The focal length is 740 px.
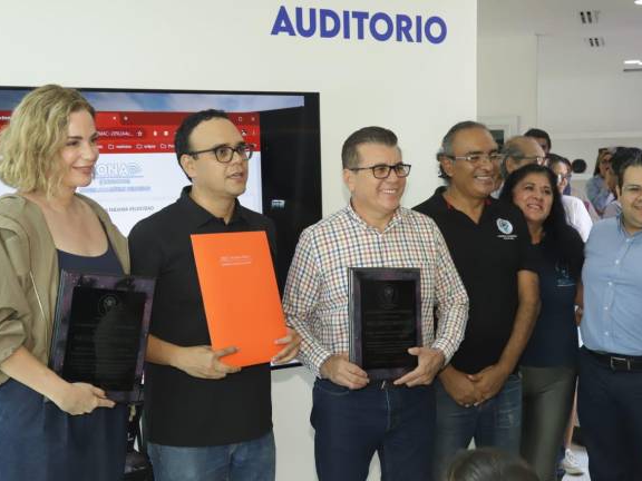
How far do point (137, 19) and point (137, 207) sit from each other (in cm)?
79

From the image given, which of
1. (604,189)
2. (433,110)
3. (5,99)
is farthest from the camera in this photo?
(604,189)

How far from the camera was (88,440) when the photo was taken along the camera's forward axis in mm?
2031

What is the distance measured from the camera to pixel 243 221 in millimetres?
2488

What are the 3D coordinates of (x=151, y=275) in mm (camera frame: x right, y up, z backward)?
(-513, -106, -2261)

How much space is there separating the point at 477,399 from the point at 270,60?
1742mm

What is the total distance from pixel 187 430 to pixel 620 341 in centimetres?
178

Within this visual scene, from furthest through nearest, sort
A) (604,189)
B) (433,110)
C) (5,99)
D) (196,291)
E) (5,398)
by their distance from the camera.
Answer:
(604,189), (433,110), (5,99), (196,291), (5,398)

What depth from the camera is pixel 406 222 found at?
2.74 metres

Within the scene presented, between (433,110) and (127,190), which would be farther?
(433,110)

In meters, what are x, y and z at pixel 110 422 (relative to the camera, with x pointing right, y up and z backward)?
(-0.59, -0.51, -2.09)

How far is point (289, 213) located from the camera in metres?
3.36

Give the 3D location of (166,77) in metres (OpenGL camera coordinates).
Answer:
(-0.66, 0.70, -3.19)

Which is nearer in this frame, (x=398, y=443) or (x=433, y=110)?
(x=398, y=443)

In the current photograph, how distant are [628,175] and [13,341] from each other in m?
2.38

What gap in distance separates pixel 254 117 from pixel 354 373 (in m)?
1.30

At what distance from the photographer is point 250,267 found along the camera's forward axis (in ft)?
7.81

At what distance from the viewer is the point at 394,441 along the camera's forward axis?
2681mm

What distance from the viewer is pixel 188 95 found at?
3134mm

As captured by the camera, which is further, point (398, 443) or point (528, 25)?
point (528, 25)

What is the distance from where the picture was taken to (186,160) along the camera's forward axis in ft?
7.83

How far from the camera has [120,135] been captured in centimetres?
303

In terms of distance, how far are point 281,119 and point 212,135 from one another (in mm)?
991
